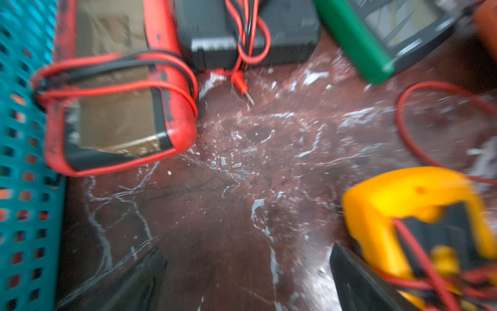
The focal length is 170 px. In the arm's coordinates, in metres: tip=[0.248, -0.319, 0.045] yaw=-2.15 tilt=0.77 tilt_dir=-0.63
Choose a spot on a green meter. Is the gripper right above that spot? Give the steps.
Green meter: at (387, 34)
Going straight down, the gripper lands at: (246, 242)
Gap right in the image ≈ 0.117 m
Gap up in the image ≈ 0.153 m
Image right, in the arm's axes = (cos(yaw), sin(yaw)) = (cos(-2.15), sin(-2.15)) = (-0.547, -0.837)
Image up, in the arm's axes = (-sin(yaw), cos(yaw)) = (0.837, -0.547)
Move = gap right * image right + gap up * image up = 0.117 * (-0.547, -0.837) + 0.153 * (0.837, -0.547) = (0.064, -0.182) m
Goal = tip + move = (0.248, -0.319) + (0.064, -0.182) = (0.312, -0.501) m
Length of the move = sqrt(0.064^2 + (-0.182)^2) = 0.193 m
Lined up (within 0.02 m)? 0.193 >= 0.02, so no
